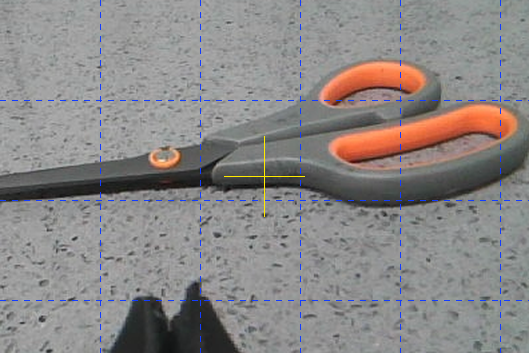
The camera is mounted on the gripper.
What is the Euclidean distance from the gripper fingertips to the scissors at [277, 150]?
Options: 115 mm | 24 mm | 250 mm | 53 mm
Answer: 115 mm
